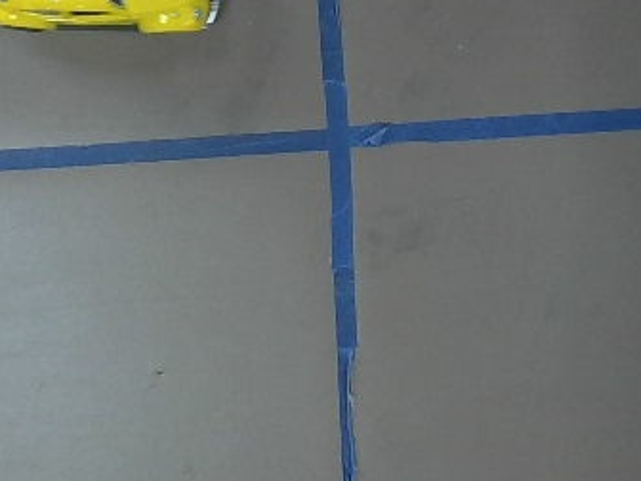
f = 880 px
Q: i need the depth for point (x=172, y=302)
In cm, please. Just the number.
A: 42.9
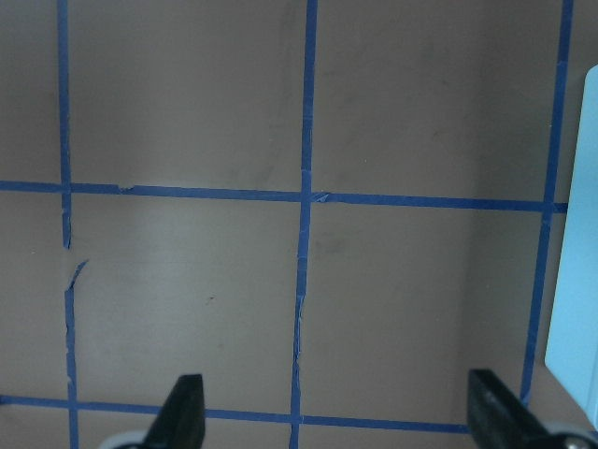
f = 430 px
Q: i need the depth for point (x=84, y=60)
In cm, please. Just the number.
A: 42.5
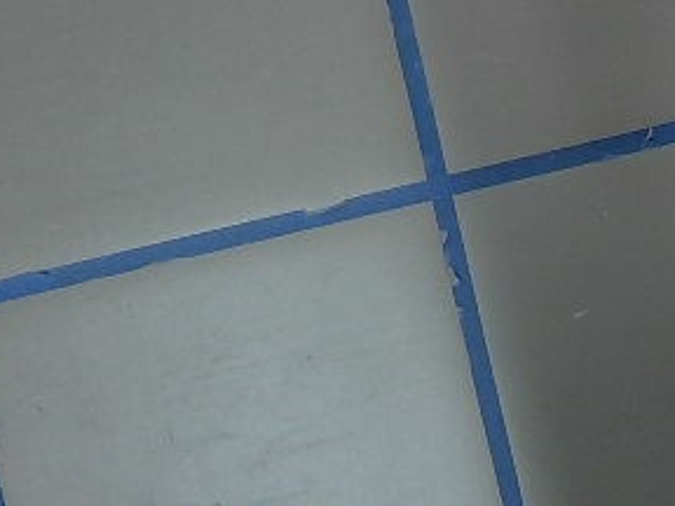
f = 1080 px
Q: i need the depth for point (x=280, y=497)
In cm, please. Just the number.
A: 53.1
